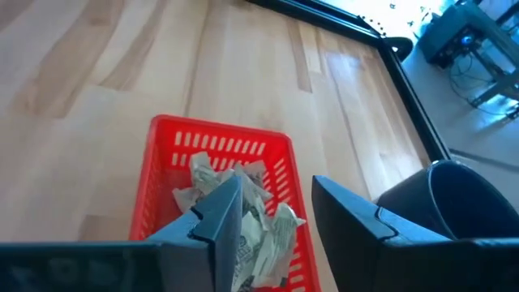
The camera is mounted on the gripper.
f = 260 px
If a robot cleared objects in order of distance from the camera, nearest first, would the dark blue mug located at (442, 199) be cleared before the black frame rail located at (405, 85)?
yes
If the two objects were slid sideways until they lined up along the camera's line of sight, which would be blocked from view, the dark blue mug located at (442, 199) or the black frame rail located at (405, 85)?
the black frame rail
Printing this photo line by line beginning at the top, would the black frame rail located at (405, 85) start printing later than the dark blue mug located at (442, 199)?
no
